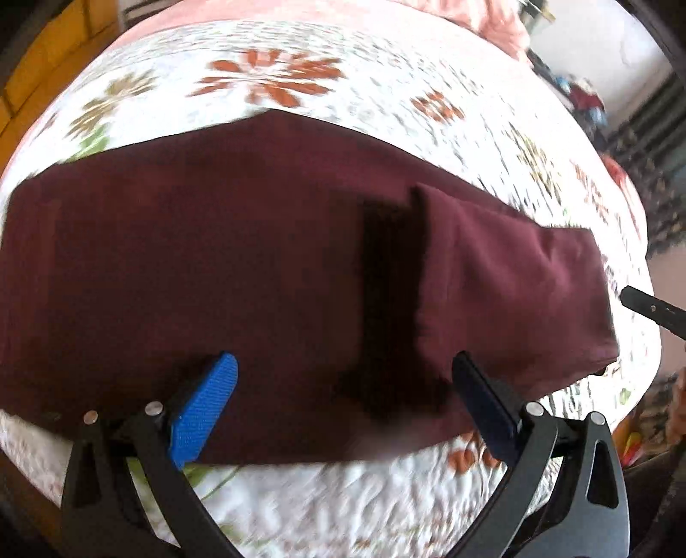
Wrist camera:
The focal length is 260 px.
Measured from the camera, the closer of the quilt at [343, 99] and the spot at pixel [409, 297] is the spot at pixel [409, 297].
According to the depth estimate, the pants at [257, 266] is 139 mm from the camera.
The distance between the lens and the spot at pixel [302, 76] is 219 mm.
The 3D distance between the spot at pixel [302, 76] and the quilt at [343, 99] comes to 60 mm.
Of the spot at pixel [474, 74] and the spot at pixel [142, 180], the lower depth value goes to the spot at pixel [142, 180].
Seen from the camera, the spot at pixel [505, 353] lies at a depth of 154 mm.
